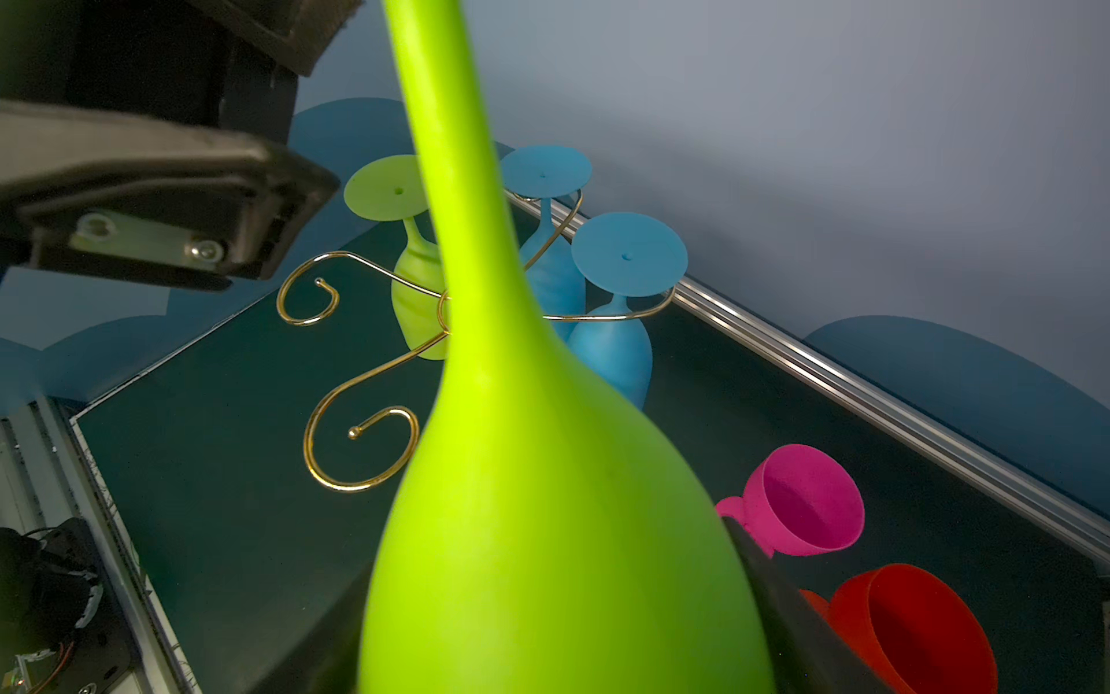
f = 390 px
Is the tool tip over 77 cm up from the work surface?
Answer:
no
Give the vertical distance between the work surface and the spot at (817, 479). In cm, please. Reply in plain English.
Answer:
It's 13.9 cm up.
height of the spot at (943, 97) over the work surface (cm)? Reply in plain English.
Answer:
It's 36.5 cm up.
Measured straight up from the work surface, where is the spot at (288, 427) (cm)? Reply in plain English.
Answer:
Its height is 0.0 cm.
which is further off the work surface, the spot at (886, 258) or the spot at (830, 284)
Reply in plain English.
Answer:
The spot at (886, 258) is higher.
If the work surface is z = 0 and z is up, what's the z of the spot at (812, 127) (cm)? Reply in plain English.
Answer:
Its height is 31.1 cm.
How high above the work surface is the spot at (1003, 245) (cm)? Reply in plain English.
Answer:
It's 27.5 cm up.
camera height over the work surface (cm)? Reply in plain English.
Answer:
The camera is at 52.3 cm.
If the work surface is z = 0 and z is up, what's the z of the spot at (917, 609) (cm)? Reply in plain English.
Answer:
It's 12.5 cm up.
